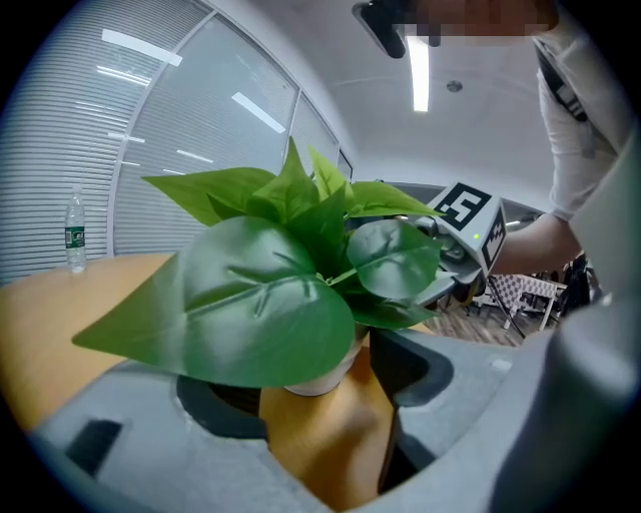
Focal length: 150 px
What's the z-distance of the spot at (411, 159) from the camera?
I'd estimate 2.60 m.
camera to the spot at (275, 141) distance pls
It's roughly 1.10 m from the lens.
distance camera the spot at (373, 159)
Depth: 2.93 m.
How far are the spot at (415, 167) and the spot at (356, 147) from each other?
Approximately 1.33 m.
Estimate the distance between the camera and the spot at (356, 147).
2.89 m from the camera.
